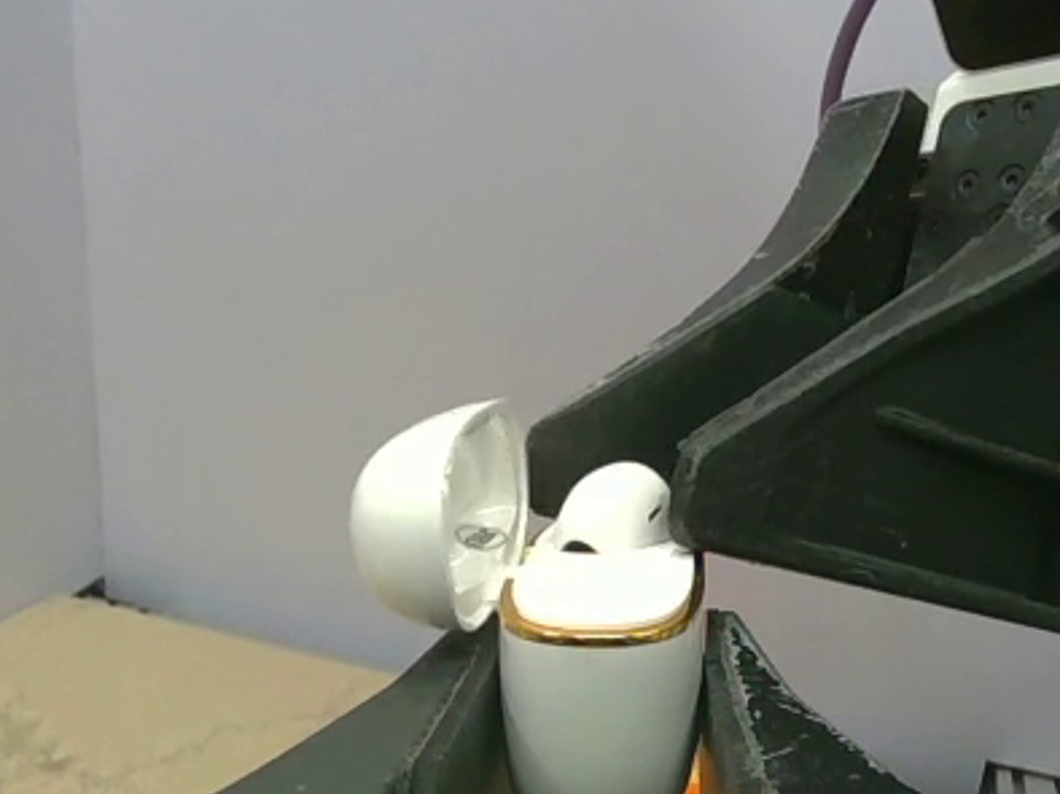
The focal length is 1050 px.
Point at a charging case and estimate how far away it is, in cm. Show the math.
Location: (598, 625)
Edge pixels: (431, 419), (684, 790)
Size in pixels = sqrt((684 - 431)^2 + (790 - 419)^2) = 449 px
True size: about 4.9 cm
Distance from the camera = focal length * true size / size in pixels = 1050 * 4.9 / 449 = 11.5 cm
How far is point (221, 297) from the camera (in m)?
0.785
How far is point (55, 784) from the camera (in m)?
0.617
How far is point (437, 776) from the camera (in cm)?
8.6
